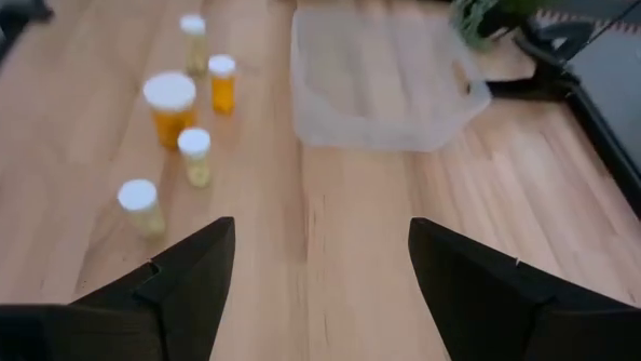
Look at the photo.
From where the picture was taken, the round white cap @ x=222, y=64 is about 34.6 centimetres away.
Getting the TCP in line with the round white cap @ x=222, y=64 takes 8.2 centimetres to the left and 3.3 centimetres up.
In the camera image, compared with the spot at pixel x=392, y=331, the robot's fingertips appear higher.
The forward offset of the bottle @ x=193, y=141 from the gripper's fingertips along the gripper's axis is 18.3 centimetres.
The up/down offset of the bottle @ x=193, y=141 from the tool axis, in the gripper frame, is 2.3 centimetres down.
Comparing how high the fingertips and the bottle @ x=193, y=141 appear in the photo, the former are lower.
